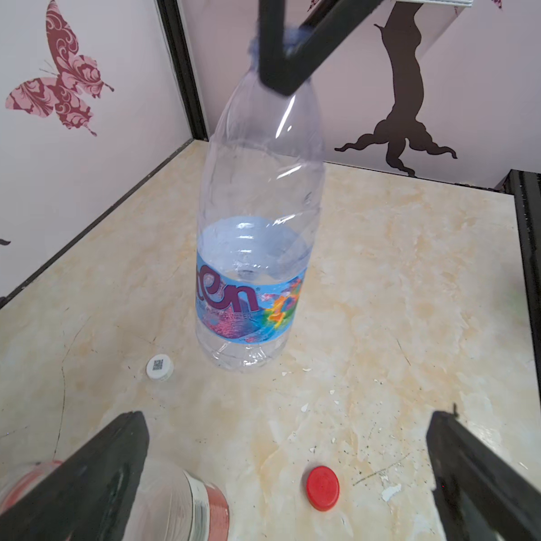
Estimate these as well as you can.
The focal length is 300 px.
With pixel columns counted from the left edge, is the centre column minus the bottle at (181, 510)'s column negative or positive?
positive
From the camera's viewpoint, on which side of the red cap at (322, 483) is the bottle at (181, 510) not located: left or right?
right
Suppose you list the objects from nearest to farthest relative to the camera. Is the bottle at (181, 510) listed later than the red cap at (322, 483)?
no
